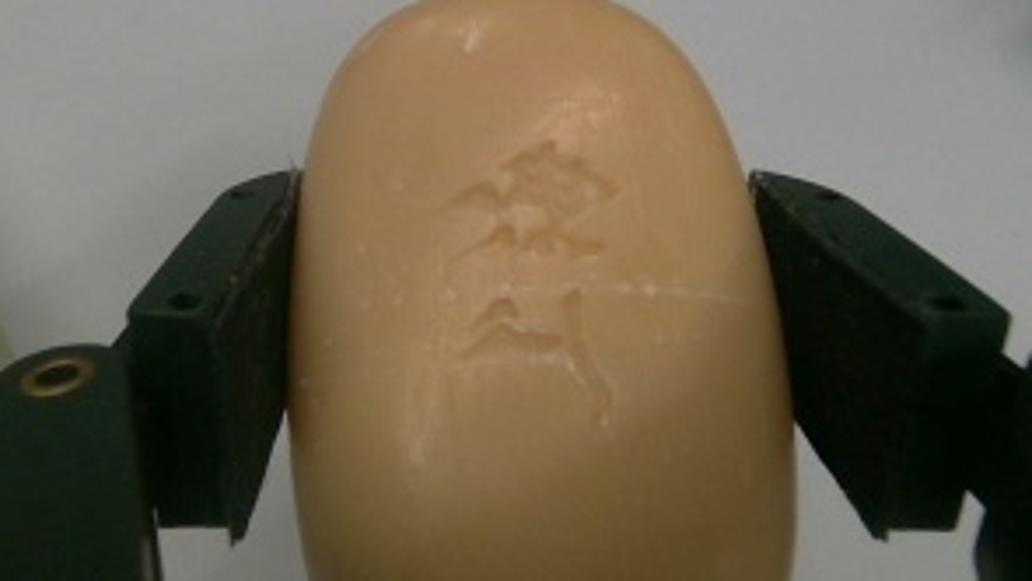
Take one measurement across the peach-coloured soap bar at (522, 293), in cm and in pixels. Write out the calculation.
Real size ≈ 5.3 cm
Edges: (295, 293), (771, 293)
Size in the image = 771 − 295 = 476 px
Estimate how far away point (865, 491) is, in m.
0.073
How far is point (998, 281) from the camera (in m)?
0.194
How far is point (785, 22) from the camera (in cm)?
23.7
